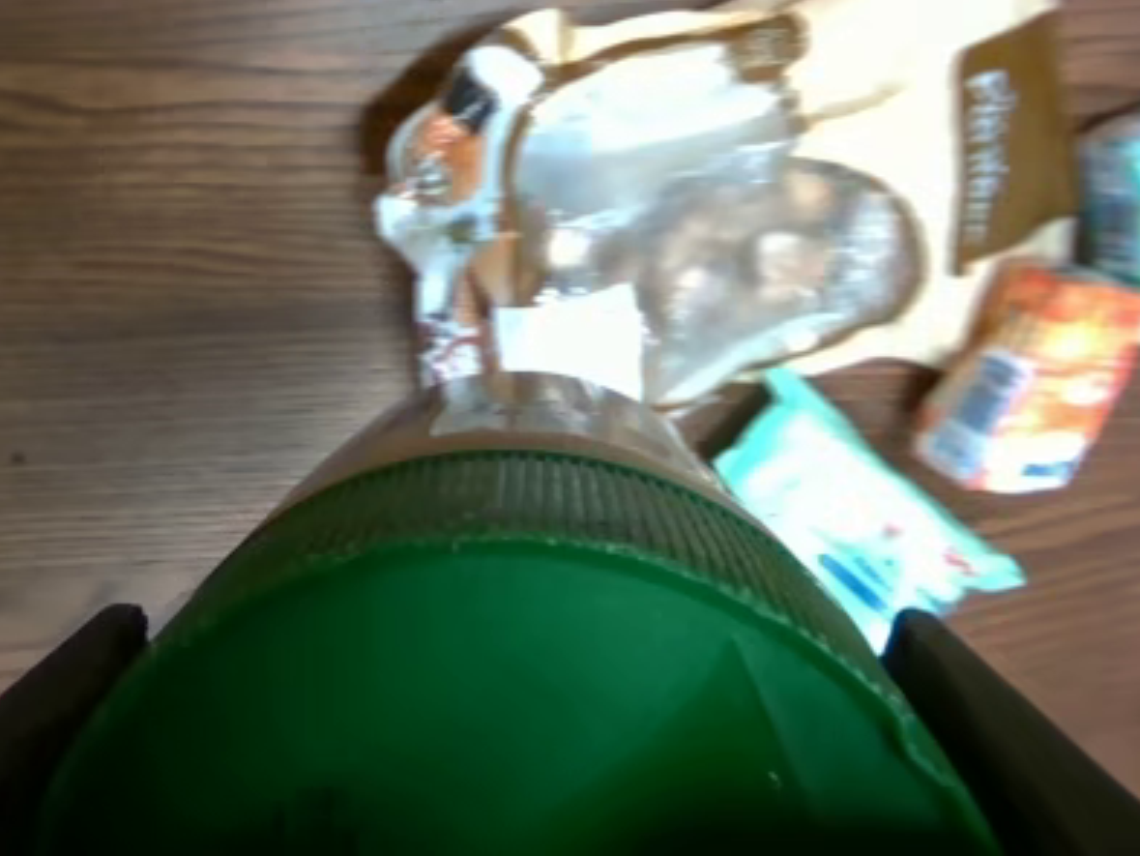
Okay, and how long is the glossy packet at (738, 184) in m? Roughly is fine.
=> 0.20 m
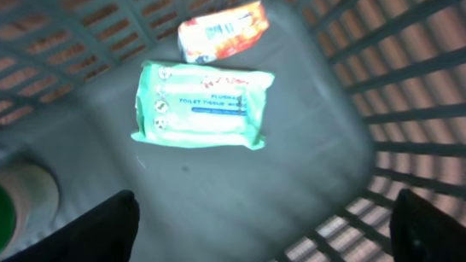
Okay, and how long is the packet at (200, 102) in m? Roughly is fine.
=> 0.12 m
